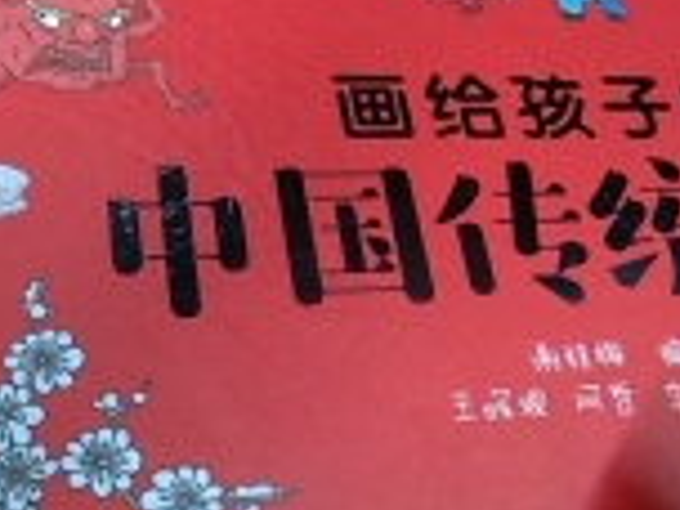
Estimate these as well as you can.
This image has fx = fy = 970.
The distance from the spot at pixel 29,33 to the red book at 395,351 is 5.1 cm.
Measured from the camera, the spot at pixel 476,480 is 9.3 cm away.
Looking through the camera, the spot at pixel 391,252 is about 10.1 cm away.
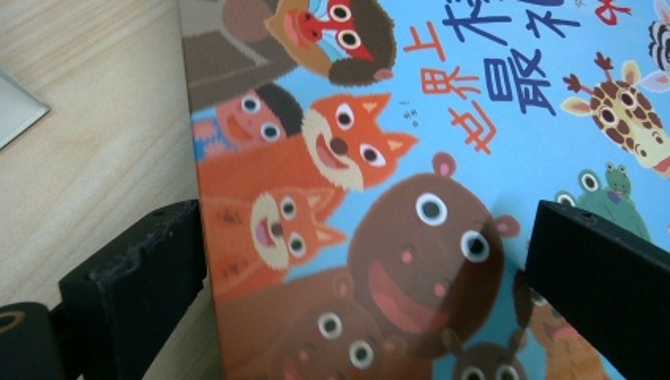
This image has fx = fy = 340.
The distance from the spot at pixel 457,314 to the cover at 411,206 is 2.9 cm.
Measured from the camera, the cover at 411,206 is 9.1 cm away.
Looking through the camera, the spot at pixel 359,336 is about 7.9 cm away.
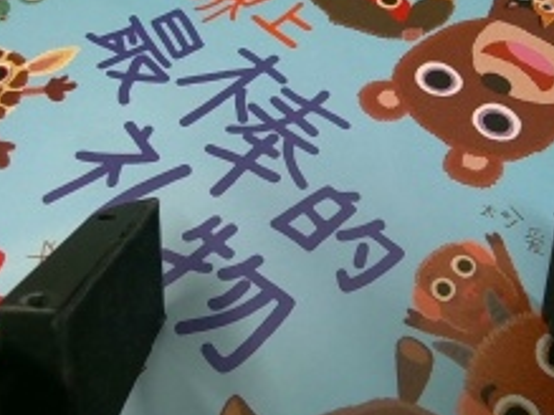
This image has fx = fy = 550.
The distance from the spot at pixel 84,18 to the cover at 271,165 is 7.2 cm.
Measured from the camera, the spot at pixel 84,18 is 15.0 cm away.
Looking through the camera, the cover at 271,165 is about 12.2 cm away.
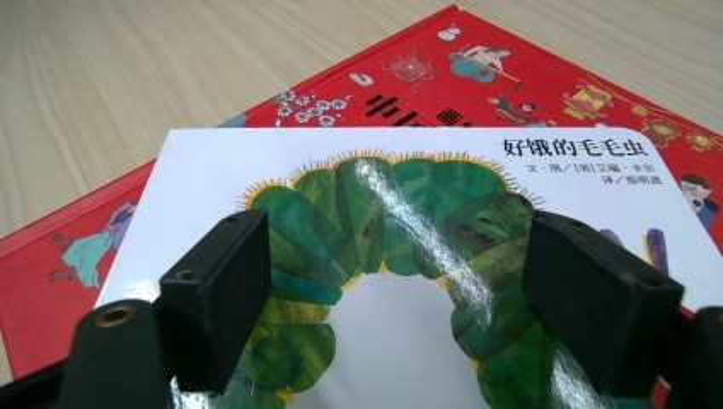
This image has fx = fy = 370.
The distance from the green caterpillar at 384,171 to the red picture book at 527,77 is 9.8 cm.
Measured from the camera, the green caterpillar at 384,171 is 12.6 cm away.
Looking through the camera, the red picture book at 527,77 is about 17.4 cm away.
